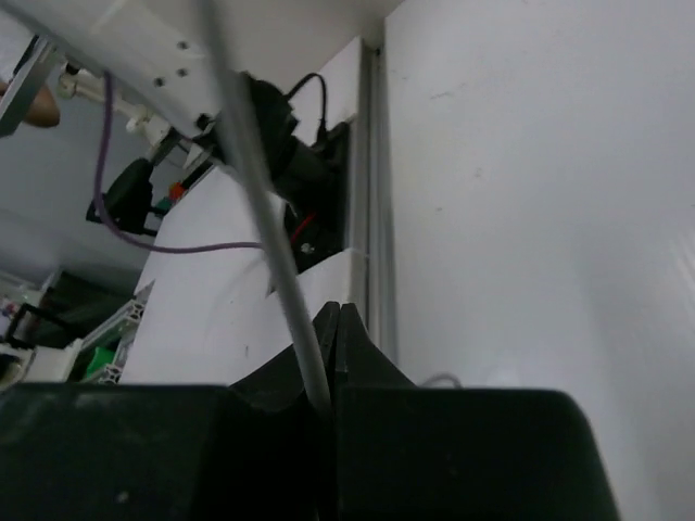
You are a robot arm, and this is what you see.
As the crow flies, the surface at (x=212, y=225) to the surface at (x=393, y=307) is 47.0 cm.
The distance from the camera to the surface at (x=72, y=174) exceeds that to the surface at (x=591, y=303) by 206.9 cm.
Taking depth into account, the surface at (x=218, y=290) and the surface at (x=87, y=370) are 47.3 cm apart.
Measured from the camera, the surface at (x=481, y=191) is 31.4 cm away.
The range from the camera to the surface at (x=218, y=290) is 56.1 cm.
From the lens, the surface at (x=87, y=370) is about 82.8 cm away.
